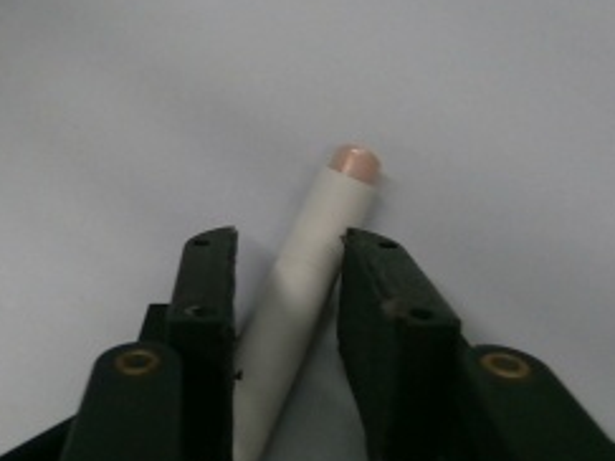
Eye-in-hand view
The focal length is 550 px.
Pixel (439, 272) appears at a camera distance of 0.12 m.
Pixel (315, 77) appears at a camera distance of 0.14 m.
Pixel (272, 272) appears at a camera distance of 0.10 m.
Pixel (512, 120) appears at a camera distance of 0.13 m.
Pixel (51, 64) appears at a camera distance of 0.13 m.
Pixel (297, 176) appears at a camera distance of 0.13 m.
